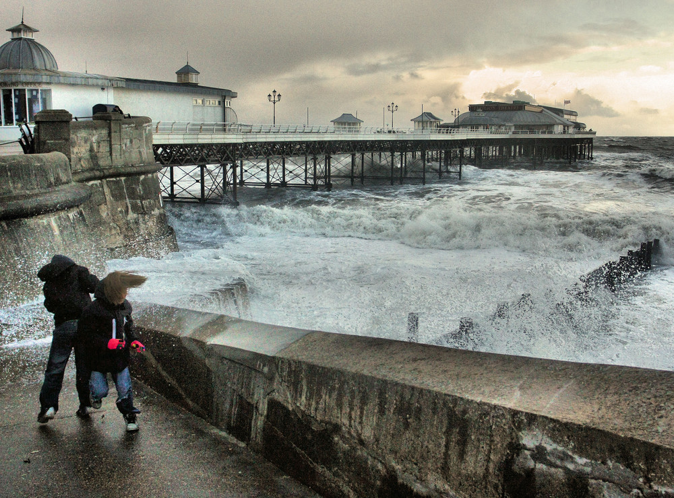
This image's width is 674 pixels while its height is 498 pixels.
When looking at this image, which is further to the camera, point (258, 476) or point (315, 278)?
point (315, 278)

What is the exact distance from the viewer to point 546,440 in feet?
8.06

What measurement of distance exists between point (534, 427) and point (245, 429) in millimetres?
1981

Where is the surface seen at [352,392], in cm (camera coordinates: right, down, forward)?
(8, 72, 312)

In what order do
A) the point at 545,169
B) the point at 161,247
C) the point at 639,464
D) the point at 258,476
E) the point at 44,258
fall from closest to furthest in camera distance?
the point at 639,464 < the point at 258,476 < the point at 44,258 < the point at 161,247 < the point at 545,169

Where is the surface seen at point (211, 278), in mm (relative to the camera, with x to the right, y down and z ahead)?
(-2331, 544, 11523)

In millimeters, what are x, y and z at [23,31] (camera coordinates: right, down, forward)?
(-12261, -8521, 24281)

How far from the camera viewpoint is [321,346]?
3.60 metres

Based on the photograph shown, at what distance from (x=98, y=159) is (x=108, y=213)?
1.32m

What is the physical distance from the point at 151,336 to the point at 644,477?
3.49 metres

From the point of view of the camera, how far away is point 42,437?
412cm

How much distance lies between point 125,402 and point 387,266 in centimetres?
1262

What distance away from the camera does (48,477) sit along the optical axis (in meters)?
3.58

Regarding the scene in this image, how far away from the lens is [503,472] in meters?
2.58

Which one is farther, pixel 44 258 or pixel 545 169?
pixel 545 169

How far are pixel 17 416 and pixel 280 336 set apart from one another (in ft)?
6.89

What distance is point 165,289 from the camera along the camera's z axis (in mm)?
9656

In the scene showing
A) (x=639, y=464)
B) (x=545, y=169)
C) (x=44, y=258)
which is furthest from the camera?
(x=545, y=169)

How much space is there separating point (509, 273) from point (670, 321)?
15.0 ft

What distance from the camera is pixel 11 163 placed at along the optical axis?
9258 mm

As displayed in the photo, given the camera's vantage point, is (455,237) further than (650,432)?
Yes

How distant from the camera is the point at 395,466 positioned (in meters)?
2.97

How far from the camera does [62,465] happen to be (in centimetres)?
373
